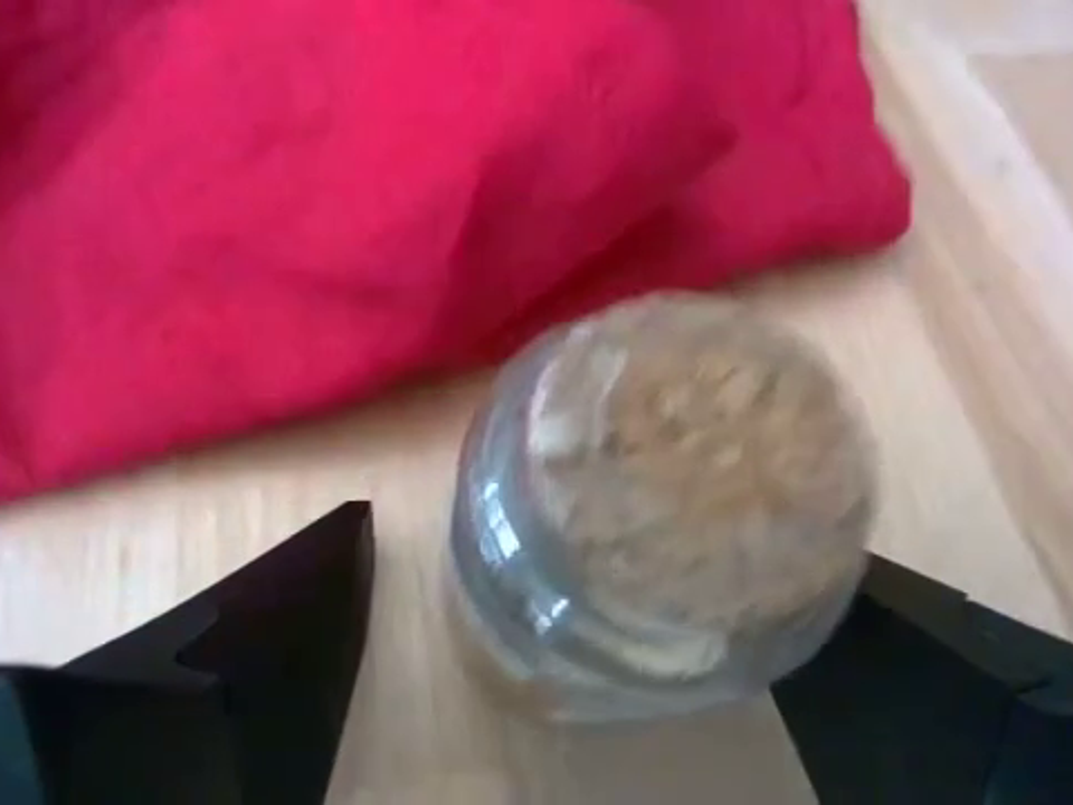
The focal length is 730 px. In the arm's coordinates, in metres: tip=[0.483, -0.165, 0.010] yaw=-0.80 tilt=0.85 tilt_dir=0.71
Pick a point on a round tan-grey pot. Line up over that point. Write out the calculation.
Round tan-grey pot: at (665, 526)
Where the gripper would land: (536, 535)
Offset right in the image ≈ 0.004 m
Offset up in the image ≈ -0.015 m
Image right, in the arm's axes = (cos(yaw), sin(yaw)) = (cos(-0.80), sin(-0.80)) = (0.697, -0.717)
Image up, in the arm's axes = (-sin(yaw), cos(yaw)) = (0.717, 0.697)
Move = offset right × image right + offset up × image up = 0.004 × (0.697, -0.717) + (-0.015) × (0.717, 0.697) = (-0.008, -0.013) m
New position = tip + move = (0.483, -0.165) + (-0.008, -0.013) = (0.475, -0.178) m
Length of the move = √((-0.008)² + (-0.013)²) = 0.015 m
Lined up to begin with (within 0.02 m)? 0.015 < 0.02, so yes
